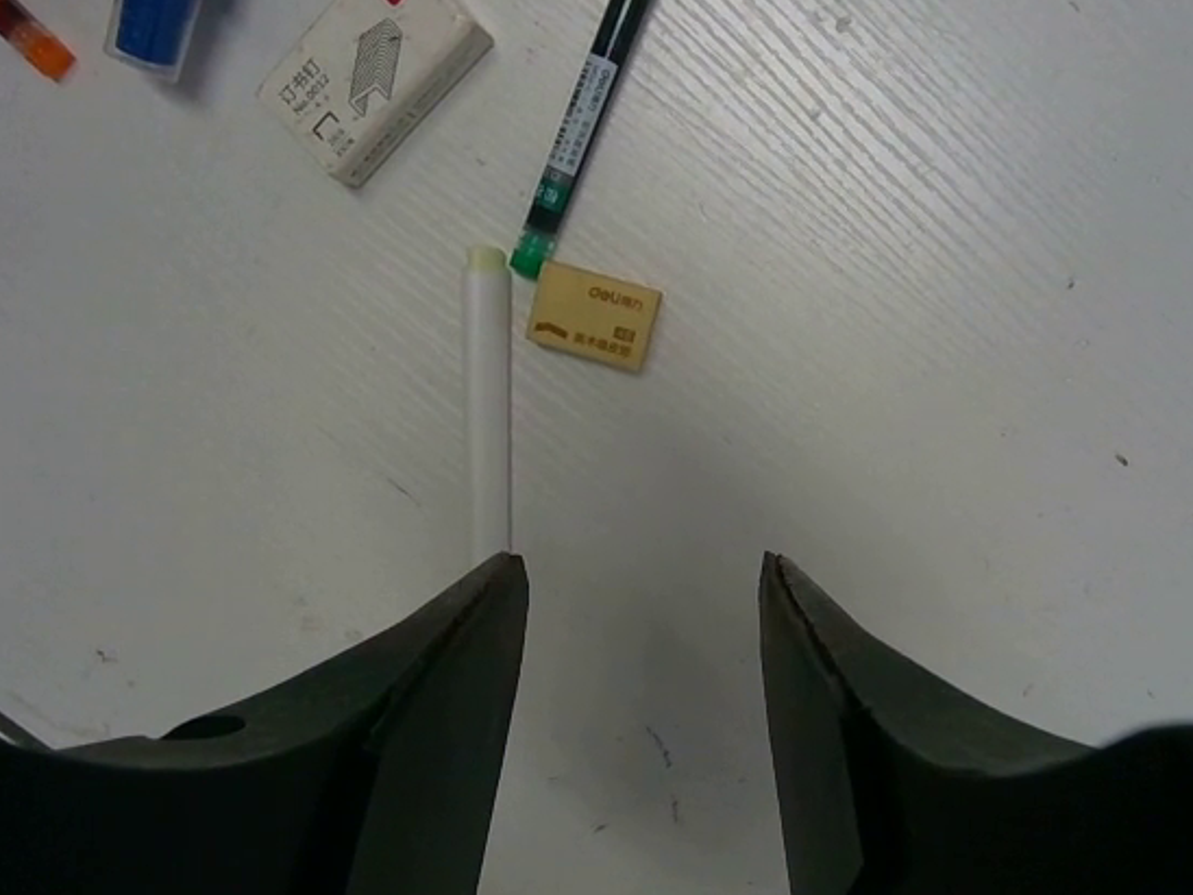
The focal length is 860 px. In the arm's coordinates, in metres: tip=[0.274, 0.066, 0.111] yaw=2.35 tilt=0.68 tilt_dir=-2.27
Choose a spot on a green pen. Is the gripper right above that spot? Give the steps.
Green pen: at (612, 29)
Going straight down, the gripper lands at: (681, 464)
Gap right in the picture ≈ -0.018 m
Gap up in the picture ≈ 0.114 m
Picture right, in the arm's axes = (cos(yaw), sin(yaw)) = (cos(2.35), sin(2.35)) = (-0.703, 0.711)
Picture up, in the arm's axes = (-sin(yaw), cos(yaw)) = (-0.711, -0.703)
Move = gap right * picture right + gap up * picture up = -0.018 * (-0.703, 0.711) + 0.114 * (-0.711, -0.703) = (-0.068, -0.093) m
Target = tip + move = (0.274, 0.066) + (-0.068, -0.093) = (0.206, -0.027) m
Length of the move = sqrt((-0.068)^2 + (-0.093)^2) = 0.115 m
Lined up (within 0.02 m)? 0.115 >= 0.02, so no
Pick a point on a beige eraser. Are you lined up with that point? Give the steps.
Beige eraser: at (586, 314)
Going straight down, the gripper lands at: (681, 464)
Gap right in the picture ≈ -0.025 m
Gap up in the picture ≈ 0.043 m
Picture right, in the arm's axes = (cos(yaw), sin(yaw)) = (cos(2.35), sin(2.35)) = (-0.703, 0.711)
Picture up, in the arm's axes = (-sin(yaw), cos(yaw)) = (-0.711, -0.703)
Move = gap right * picture right + gap up * picture up = -0.025 * (-0.703, 0.711) + 0.043 * (-0.711, -0.703) = (-0.013, -0.048) m
Target = tip + move = (0.274, 0.066) + (-0.013, -0.048) = (0.261, 0.018) m
Length of the move = sqrt((-0.013)^2 + (-0.048)^2) = 0.050 m
Lined up (within 0.02 m)? 0.050 >= 0.02, so no
